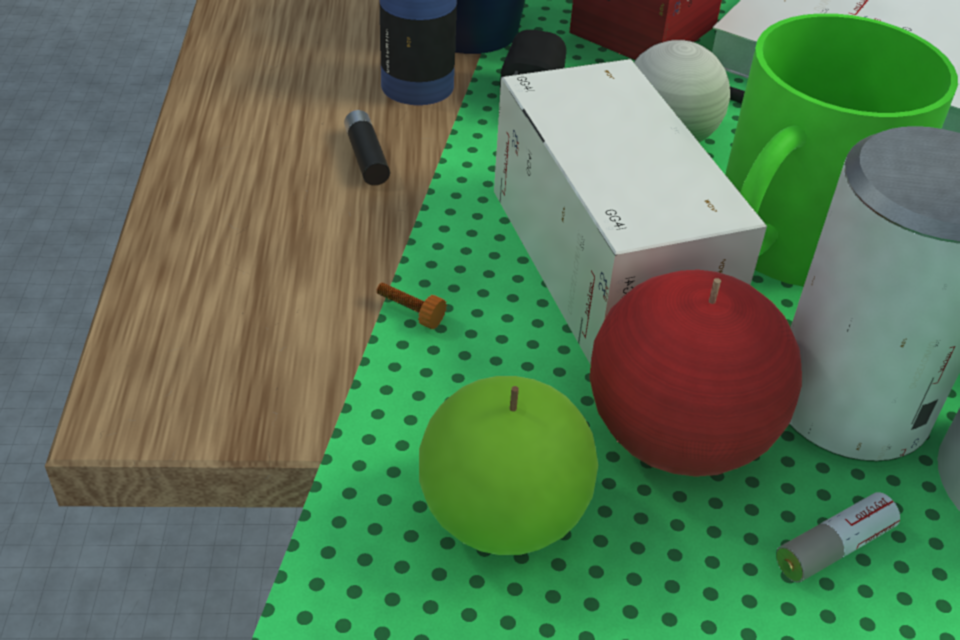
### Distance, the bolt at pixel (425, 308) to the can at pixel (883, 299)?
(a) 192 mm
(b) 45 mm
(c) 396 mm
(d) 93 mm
(a)

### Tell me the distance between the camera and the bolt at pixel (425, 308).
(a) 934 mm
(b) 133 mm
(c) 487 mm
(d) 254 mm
(c)

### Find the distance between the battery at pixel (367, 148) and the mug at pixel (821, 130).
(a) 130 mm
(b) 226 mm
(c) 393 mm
(b)

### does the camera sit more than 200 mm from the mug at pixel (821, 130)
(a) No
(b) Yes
(b)

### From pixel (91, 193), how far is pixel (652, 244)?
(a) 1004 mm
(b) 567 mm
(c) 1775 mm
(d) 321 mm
(c)

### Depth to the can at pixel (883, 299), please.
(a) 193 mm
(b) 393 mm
(b)

